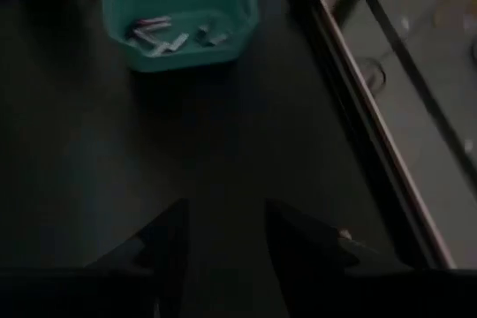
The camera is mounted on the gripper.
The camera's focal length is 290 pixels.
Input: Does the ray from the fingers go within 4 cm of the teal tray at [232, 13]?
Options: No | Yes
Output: No
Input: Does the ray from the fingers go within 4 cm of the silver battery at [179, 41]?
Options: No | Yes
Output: No
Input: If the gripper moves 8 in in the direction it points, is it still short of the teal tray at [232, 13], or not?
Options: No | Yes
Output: Yes
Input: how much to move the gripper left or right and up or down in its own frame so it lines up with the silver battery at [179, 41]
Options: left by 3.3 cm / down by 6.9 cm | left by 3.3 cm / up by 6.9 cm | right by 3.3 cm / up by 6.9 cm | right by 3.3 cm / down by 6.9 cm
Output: left by 3.3 cm / up by 6.9 cm
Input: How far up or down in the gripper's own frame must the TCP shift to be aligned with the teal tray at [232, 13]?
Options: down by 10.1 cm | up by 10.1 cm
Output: up by 10.1 cm
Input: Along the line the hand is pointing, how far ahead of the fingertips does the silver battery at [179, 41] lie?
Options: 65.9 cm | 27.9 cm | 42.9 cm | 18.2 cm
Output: 27.9 cm
